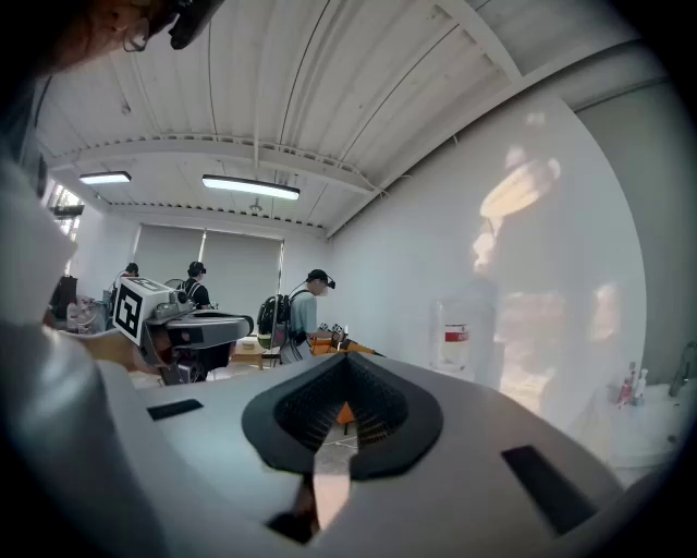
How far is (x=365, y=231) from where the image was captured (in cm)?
247.7

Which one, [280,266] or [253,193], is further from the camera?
[280,266]

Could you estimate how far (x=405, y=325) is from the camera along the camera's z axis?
155.5 centimetres

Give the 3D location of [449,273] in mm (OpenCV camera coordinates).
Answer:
(793, -19, 1197)

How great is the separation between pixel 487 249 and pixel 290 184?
2428mm

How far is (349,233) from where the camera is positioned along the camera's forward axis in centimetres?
300.0

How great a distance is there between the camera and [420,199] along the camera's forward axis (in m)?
1.51

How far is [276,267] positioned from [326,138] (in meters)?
2.61

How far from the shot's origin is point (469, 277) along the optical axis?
3.392 ft

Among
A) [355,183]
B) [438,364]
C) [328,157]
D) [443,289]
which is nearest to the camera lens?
[438,364]

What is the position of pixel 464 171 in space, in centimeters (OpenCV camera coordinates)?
(94.8, -85.9, 106.4)

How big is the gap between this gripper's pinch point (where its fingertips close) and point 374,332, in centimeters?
204.0

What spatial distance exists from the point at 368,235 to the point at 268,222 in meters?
2.15

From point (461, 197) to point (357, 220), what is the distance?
5.976ft

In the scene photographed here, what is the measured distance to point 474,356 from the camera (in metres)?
0.90

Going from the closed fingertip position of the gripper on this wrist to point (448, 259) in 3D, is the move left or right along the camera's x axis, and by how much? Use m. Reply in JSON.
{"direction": "right", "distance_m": 0.802}

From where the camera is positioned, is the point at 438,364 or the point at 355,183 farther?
the point at 355,183

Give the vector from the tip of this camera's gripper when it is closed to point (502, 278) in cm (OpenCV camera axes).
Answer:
(97.3, -3.4, 71.3)

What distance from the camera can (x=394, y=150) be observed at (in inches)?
59.25

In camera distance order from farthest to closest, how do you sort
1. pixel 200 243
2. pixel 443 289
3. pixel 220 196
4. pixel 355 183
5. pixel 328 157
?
pixel 200 243, pixel 220 196, pixel 355 183, pixel 328 157, pixel 443 289

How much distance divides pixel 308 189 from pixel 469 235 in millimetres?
2157

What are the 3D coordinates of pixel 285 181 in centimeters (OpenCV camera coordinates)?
(-89.2, -131.3, 203.4)

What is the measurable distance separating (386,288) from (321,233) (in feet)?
7.55

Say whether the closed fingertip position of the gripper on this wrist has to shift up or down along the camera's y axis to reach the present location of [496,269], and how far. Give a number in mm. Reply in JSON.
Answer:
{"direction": "up", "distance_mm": 90}

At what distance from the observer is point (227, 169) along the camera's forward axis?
1.62 m

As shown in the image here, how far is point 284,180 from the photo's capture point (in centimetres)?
201.2

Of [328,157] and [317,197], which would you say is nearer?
[328,157]
